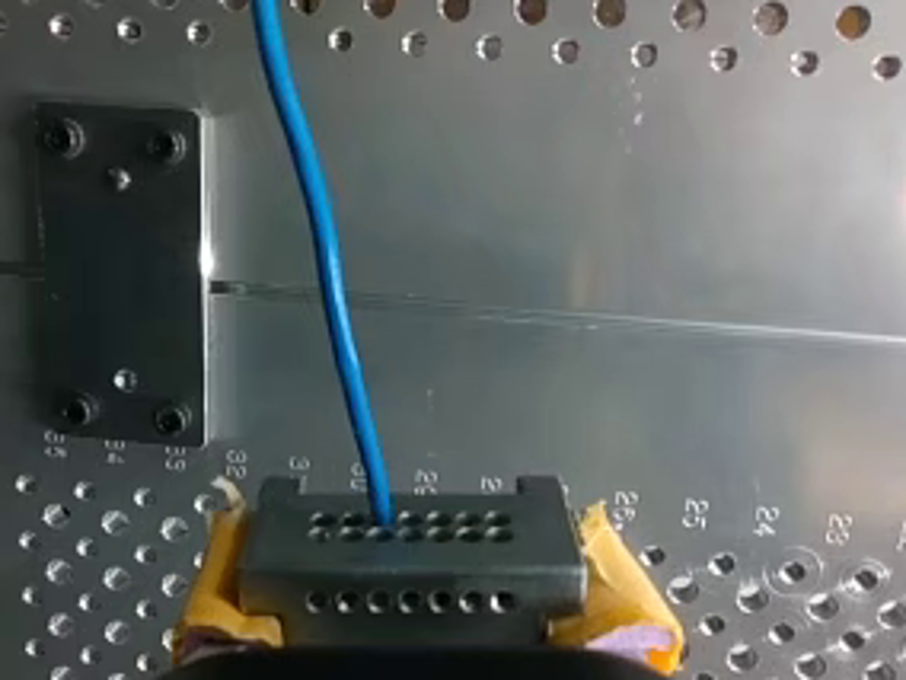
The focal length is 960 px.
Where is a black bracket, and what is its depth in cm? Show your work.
Position in the image: (119, 151)
Edge pixels: (115, 107), (126, 439)
Size in pixels = √((126 - 115)² + (439 - 107)²) = 332 px
Real size ≈ 9.8 cm
Depth = focal length · real size / size in pixels = 960 · 9.8 / 332 = 28.3 cm
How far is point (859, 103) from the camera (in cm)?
24.5
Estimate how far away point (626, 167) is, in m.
0.258
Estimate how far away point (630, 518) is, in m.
0.287
